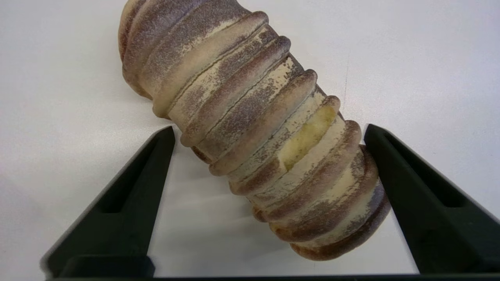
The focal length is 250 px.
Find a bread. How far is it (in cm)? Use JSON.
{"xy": [211, 63], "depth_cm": 9.8}
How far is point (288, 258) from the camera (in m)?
0.146
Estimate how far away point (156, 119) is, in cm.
13.7
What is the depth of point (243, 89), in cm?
9.8
